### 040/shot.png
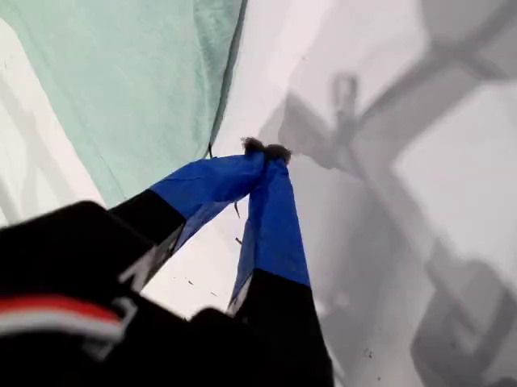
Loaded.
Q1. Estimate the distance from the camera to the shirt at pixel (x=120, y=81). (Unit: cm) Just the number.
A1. 28.5

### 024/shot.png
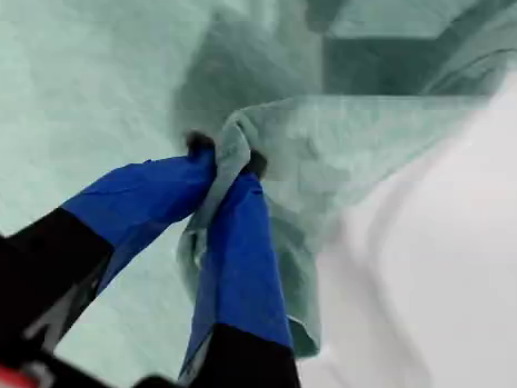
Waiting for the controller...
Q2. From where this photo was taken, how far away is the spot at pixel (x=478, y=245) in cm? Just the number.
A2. 23.4

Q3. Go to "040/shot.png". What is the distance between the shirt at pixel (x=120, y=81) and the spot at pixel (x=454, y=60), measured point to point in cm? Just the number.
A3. 22.6

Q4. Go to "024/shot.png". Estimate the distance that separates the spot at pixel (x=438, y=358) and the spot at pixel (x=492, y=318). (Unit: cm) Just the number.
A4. 3.2

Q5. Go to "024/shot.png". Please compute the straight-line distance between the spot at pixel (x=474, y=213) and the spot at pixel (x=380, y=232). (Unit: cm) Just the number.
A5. 3.7

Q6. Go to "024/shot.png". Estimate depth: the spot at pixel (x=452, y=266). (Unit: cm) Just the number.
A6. 24.1

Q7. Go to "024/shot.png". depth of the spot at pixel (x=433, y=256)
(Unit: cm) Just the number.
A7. 24.4

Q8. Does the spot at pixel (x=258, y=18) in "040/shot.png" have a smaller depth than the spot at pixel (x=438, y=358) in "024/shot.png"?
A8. yes

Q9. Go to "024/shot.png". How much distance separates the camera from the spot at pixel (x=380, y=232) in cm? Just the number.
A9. 23.9

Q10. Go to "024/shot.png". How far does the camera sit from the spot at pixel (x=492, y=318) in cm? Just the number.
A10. 24.2

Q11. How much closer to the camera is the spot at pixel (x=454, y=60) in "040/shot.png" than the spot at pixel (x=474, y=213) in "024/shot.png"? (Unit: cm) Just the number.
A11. 9.9

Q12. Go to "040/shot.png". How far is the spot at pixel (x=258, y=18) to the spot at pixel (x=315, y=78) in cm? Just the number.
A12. 4.2

